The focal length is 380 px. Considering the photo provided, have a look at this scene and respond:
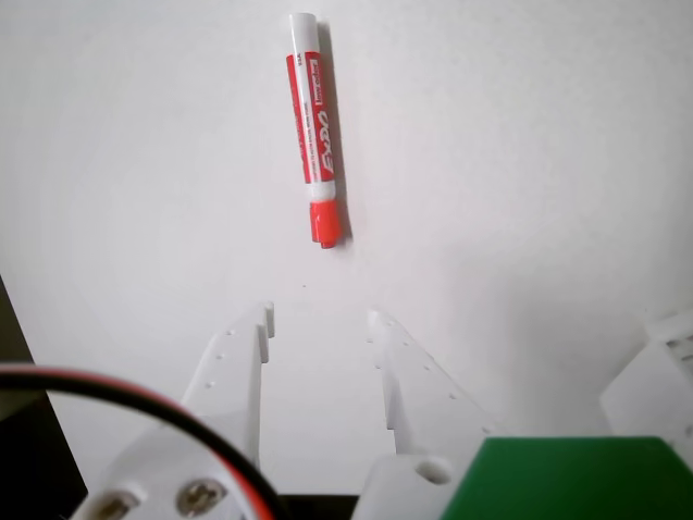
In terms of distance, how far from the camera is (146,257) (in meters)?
0.294

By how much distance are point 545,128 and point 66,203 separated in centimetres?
34.6

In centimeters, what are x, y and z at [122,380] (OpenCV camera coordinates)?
(-20.9, 11.2, 35.0)

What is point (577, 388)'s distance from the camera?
20.9 centimetres

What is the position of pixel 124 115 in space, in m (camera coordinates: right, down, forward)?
(-0.152, -0.098, 0.259)

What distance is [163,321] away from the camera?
30.9cm

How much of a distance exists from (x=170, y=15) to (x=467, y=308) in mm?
245

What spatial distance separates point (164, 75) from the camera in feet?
0.781

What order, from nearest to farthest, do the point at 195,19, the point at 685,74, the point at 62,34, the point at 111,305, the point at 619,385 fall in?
the point at 685,74 → the point at 619,385 → the point at 195,19 → the point at 62,34 → the point at 111,305

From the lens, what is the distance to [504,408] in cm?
22.8

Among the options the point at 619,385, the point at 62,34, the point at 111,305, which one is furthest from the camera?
the point at 111,305

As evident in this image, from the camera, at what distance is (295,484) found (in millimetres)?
313

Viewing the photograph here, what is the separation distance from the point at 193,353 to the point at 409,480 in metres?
0.283

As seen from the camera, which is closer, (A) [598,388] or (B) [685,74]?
(B) [685,74]

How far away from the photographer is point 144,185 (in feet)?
0.892

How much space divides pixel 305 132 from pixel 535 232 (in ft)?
0.425

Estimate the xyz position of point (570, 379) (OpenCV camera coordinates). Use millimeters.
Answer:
(124, 66, 209)

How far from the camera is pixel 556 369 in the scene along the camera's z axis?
21.0cm

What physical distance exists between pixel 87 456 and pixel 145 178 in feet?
1.154

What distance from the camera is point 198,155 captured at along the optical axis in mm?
248

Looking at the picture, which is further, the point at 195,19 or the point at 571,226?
the point at 195,19

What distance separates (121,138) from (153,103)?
1.61 inches

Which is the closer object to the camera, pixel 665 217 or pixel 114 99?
pixel 665 217
